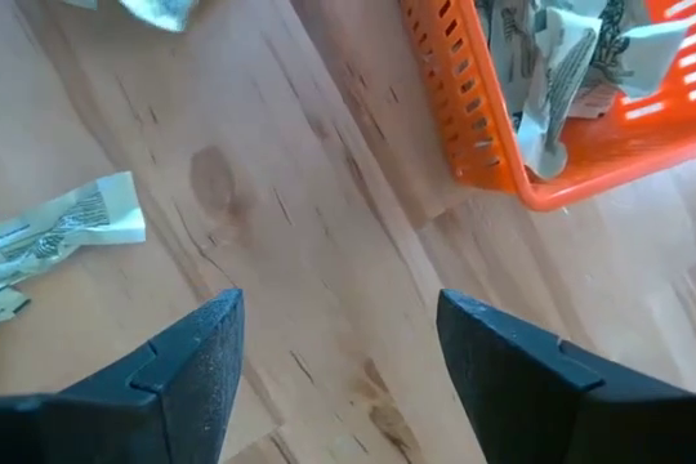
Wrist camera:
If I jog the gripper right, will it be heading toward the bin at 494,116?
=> Yes.
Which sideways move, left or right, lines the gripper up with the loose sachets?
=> Left.
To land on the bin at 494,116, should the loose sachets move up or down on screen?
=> Up.
